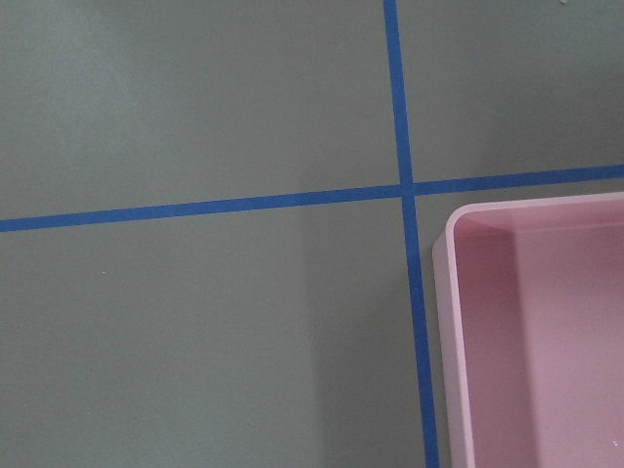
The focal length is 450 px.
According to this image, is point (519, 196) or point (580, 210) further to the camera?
point (519, 196)

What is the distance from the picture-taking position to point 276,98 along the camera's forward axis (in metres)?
0.37

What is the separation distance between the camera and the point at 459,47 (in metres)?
0.36

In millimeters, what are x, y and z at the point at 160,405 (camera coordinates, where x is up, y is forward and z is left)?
(-136, 359, 119)

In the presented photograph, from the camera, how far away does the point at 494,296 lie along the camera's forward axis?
33.8 cm

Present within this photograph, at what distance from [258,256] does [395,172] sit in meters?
0.13

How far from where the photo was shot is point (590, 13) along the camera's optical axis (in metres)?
0.35

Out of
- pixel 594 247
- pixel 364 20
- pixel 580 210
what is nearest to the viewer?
pixel 580 210

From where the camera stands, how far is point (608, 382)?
0.33 m

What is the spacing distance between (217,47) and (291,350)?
0.25m

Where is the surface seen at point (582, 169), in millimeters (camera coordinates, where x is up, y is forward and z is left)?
(48, 342, -204)

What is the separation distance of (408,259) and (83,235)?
26.5 centimetres

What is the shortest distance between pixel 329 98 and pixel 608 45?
218 mm

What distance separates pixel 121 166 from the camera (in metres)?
0.38

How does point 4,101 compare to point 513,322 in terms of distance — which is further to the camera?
point 4,101

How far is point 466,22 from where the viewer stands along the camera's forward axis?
1.183 feet

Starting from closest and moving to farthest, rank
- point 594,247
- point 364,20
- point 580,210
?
point 580,210 < point 594,247 < point 364,20

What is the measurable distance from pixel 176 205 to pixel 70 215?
0.298 feet

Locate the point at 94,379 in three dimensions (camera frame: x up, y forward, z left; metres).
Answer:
(-0.117, 0.365, 0.175)

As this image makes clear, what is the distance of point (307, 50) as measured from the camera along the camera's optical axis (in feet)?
1.22

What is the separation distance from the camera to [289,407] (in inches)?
13.73

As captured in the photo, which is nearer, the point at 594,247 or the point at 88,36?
the point at 594,247

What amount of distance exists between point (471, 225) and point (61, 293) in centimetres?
32.5
